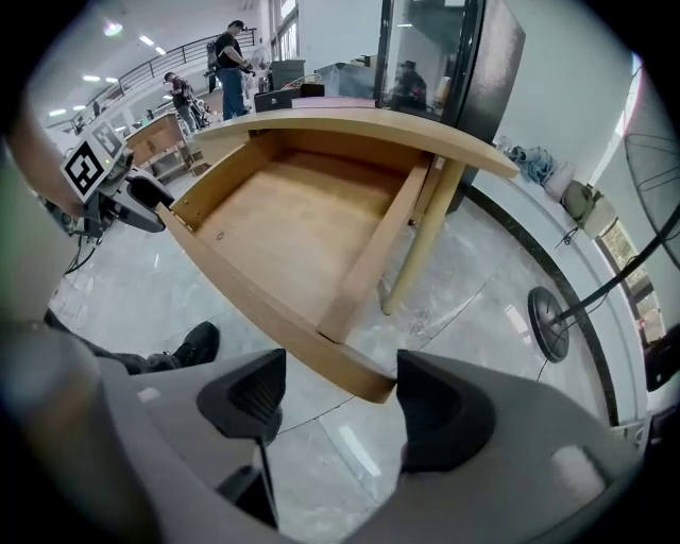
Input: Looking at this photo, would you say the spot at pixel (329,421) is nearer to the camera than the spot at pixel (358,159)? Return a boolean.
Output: False
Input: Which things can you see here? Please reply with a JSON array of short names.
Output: ["wooden table", "open drawer", "gripper jaws", "black-and-white square marker", "people", "black shoe", "round black stand base", "tall black cabinet", "railing", "ceiling lights"]
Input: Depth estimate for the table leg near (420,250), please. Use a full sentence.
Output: In this image, the depth of the table leg near (420,250) is roughly 294 mm.
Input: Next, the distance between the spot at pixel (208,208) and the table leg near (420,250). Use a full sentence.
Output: Measured in 3D, the distance from the spot at pixel (208,208) to the table leg near (420,250) is 420 mm.
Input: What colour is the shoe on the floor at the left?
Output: Black
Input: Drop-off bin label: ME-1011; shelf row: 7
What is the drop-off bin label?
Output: ME-1011
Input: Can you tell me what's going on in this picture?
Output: A gripper is in front of a wooden table with its empty drawer pulled open, in a bright indoor space with people standing in the background.
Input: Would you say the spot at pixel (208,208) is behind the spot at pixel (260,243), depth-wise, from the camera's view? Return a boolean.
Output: True
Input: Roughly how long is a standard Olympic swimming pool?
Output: 50 metres
